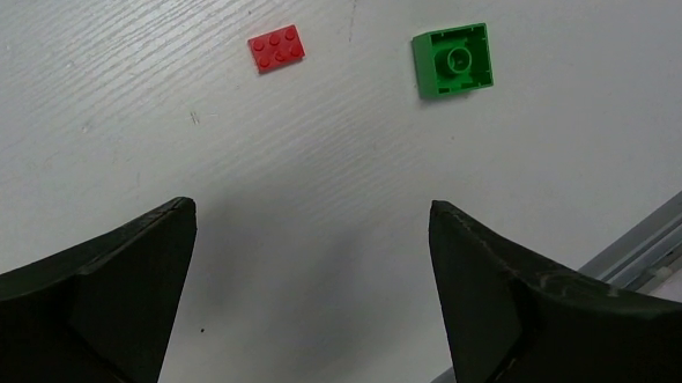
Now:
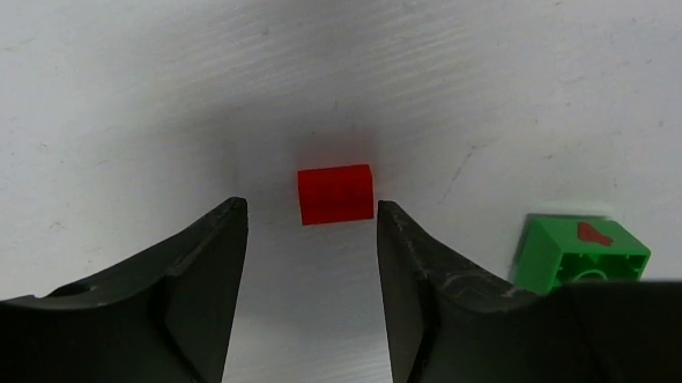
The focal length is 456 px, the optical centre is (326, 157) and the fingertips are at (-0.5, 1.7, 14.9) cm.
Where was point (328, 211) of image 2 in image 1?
[275, 61]
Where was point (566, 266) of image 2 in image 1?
[440, 58]
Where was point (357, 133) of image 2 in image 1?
[278, 6]
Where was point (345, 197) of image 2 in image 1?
[284, 49]
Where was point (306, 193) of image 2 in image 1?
[257, 54]
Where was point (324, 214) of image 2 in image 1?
[272, 64]
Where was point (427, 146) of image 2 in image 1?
[326, 6]
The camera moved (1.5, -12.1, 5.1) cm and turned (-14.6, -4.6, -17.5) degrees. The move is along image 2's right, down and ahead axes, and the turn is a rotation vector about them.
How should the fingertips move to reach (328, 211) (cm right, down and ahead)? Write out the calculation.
In image 1: (275, 61)
Lens distortion: small
With the camera's turn undone = (275, 61) rotated by (14.6, 4.6, 17.5) degrees = (361, -74)
Parallax in y = -74 - 211 = -285 px
Pixels from centre = -74 - 157 = -231 px
Depth = (focal length * move down - pixels from centre * move ahead) / parallax = (456 * (-12.1) - (-231) * 5.1) / (-285) = (-5517.6 - (-1178.1)) / (-285) = -4339.5 / (-285) = 15.2 cm
Right of the camera = (x - centre x) * depth / focal length = (328 - 326) * 15.2 / 456 = 0.1 cm
Down from the camera = (y - centre y) * depth / focal length = (211 - 157) * 15.2 / 456 = 1.8 cm
From the fingertips = (right, down, depth) - fingertips = (0.1, 1.8, 15.2) - (-0.5, 1.7, 14.9) = (0.6, 0.1, 0.3) cm
Is that point where the fingertips would close? yes
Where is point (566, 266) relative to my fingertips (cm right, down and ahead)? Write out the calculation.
In image 1: (440, 58)
Lens distortion: small
With the camera's turn undone = (440, 58) rotated by (14.6, 4.6, 17.5) degrees = (537, -25)
Parallax in y = -25 - 266 = -291 px
Pixels from centre = -25 - 157 = -182 px
Depth = (focal length * move down - pixels from centre * move ahead) / parallax = (456 * (-12.1) - (-182) * 5.1) / (-291) = (-5517.6 - (-928.2)) / (-291) = -4589.4 / (-291) = 15.8 cm
Right of the camera = (x - centre x) * depth / focal length = (566 - 326) * 15.8 / 456 = 8.3 cm
Down from the camera = (y - centre y) * depth / focal length = (266 - 157) * 15.8 / 456 = 3.8 cm
From the fingertips = (right, down, depth) - fingertips = (8.3, 3.8, 15.8) - (-0.5, 1.7, 14.9) = (8.8, 2.1, 0.9) cm
Is that point where the fingertips would close? no
